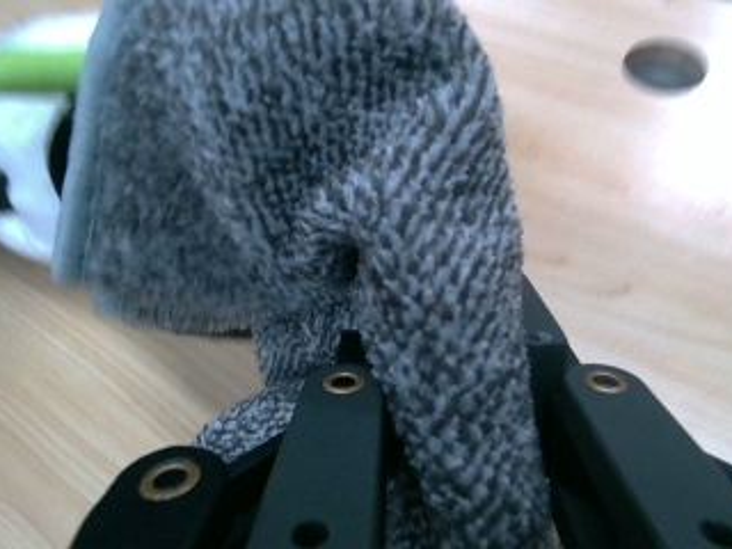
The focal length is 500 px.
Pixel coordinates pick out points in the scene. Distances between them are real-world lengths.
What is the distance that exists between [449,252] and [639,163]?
25.2cm

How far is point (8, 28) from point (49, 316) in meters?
0.300

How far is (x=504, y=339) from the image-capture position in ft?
0.228

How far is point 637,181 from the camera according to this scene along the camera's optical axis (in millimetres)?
263

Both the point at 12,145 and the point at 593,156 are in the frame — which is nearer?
the point at 12,145

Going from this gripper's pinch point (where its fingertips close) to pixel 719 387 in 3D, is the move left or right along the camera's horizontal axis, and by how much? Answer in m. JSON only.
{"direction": "right", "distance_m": 0.137}

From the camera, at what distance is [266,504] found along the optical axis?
5.3cm

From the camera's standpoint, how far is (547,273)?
0.806 feet

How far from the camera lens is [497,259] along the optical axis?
0.231ft

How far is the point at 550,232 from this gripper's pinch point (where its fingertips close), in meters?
0.169

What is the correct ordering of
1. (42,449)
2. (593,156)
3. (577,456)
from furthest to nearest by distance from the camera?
(593,156)
(42,449)
(577,456)

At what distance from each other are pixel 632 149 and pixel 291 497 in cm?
28.9

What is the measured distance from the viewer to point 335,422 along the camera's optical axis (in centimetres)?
6.7

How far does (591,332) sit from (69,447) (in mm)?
251

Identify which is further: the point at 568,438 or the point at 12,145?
the point at 12,145

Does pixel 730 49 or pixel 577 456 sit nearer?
pixel 577 456

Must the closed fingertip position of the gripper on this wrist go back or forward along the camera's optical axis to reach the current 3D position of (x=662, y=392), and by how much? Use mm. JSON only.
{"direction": "forward", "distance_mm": 97}

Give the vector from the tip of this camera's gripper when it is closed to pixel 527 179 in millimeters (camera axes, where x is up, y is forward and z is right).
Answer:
(60, 164, 74)

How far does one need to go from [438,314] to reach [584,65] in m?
0.311

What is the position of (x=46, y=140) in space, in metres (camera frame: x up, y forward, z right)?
(0.055, 0.212, -0.130)

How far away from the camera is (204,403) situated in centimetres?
24.2

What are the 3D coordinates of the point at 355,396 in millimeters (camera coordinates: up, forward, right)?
(-18, 73, -1)

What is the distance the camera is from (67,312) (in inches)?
11.11

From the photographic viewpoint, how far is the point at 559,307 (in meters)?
0.236

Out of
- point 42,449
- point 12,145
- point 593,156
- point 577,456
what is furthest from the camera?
point 593,156

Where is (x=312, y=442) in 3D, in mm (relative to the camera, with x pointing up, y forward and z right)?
(-21, 63, -7)

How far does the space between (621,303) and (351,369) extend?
0.647ft
